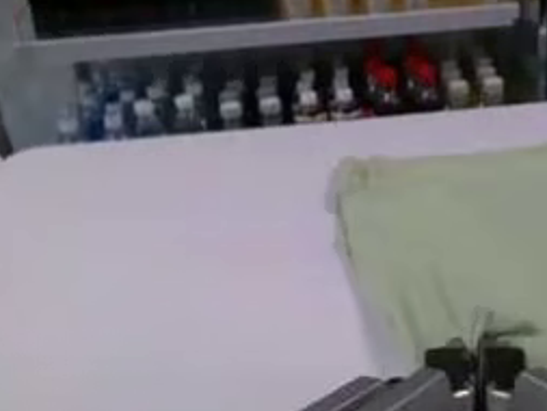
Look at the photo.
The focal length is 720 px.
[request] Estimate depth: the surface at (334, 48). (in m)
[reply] 1.50 m
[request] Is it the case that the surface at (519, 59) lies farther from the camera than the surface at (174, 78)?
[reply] No
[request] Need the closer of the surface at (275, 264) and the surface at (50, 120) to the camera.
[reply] The surface at (275, 264)
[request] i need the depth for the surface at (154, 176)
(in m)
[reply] 0.58 m
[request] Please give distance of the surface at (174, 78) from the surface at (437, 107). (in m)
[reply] 0.54 m
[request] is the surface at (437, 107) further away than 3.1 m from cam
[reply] No
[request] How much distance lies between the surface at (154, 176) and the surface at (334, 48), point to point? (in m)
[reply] 0.99 m
